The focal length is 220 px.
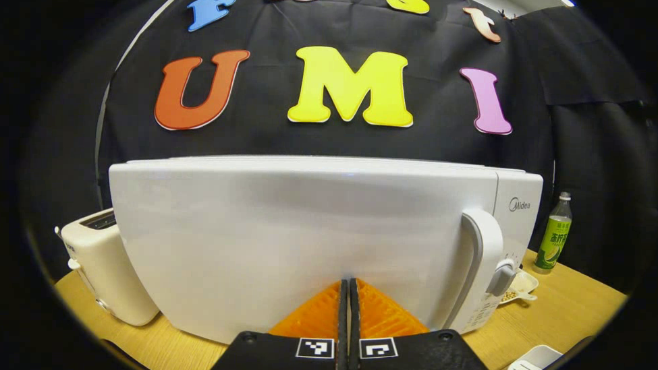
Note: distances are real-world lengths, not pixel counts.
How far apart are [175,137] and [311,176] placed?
0.574m

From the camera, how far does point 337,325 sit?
0.086 metres

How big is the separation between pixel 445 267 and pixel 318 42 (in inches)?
25.71

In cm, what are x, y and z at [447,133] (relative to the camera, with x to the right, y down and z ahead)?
(32.1, -16.2, 51.0)

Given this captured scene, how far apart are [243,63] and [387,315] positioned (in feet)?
2.184

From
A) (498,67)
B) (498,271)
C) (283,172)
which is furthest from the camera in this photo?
(498,67)

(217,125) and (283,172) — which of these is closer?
(283,172)

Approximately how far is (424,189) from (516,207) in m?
0.104

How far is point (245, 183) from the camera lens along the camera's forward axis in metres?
0.123

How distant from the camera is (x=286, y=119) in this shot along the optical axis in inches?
19.71

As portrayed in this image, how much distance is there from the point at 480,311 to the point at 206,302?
0.930 feet

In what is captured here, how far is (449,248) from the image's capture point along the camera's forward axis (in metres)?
0.136

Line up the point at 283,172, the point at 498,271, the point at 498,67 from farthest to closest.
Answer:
the point at 498,67 > the point at 498,271 > the point at 283,172

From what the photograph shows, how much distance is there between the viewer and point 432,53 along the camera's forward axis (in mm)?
495

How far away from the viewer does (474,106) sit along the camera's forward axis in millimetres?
502

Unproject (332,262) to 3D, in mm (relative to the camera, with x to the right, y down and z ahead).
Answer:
(1, 58, 135)

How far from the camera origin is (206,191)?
123 mm

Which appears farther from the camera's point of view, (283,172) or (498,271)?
(498,271)

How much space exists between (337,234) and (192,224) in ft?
0.331

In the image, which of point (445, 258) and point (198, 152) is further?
point (198, 152)

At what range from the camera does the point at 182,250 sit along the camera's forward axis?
5.10 inches

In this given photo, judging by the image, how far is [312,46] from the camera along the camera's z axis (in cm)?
48.8

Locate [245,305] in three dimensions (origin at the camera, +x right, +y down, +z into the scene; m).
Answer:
(-0.071, 0.111, 0.141)
